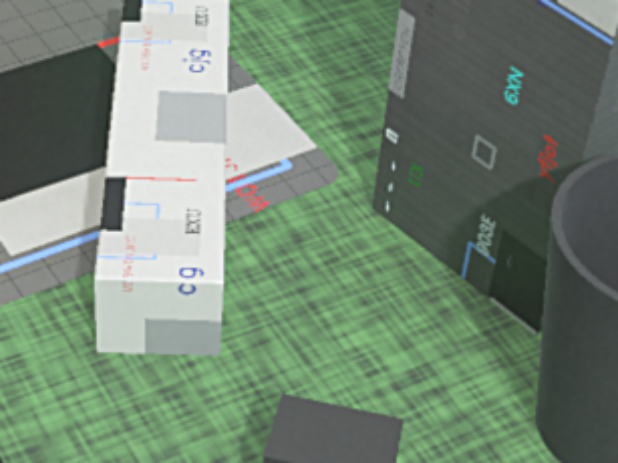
Question: Distance of the box near 540,31 from camera < 30 in?
Answer: yes

Question: distance from camera to the surface at 391,3?
Answer: 29.3 in, roughly.

Question: Is the distance from the camera to the surface at 401,206 smaller than the distance from the camera to the surface at 319,455?
Answer: no

Question: Tell me how far into the scene the surface at 357,335 sits, measured from the camera.
Answer: 22.8 in from the camera.

Question: how far is it the box near 540,31 to the surface at 401,206
Answer: It's about 4.9 in.

